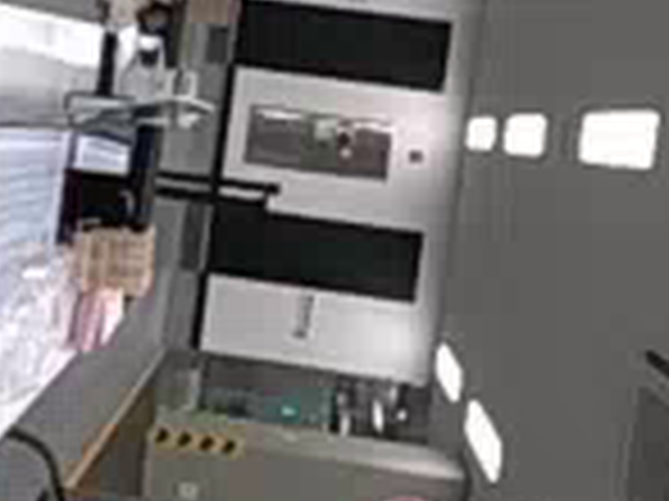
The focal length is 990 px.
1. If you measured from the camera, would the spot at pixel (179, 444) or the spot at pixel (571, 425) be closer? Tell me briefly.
The spot at pixel (571, 425), I think.
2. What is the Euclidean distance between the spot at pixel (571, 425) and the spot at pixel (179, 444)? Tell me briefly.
roughly 3.62 metres
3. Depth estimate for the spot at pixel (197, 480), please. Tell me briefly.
Approximately 8.21 metres.
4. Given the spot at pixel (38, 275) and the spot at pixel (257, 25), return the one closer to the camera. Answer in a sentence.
The spot at pixel (38, 275) is closest.
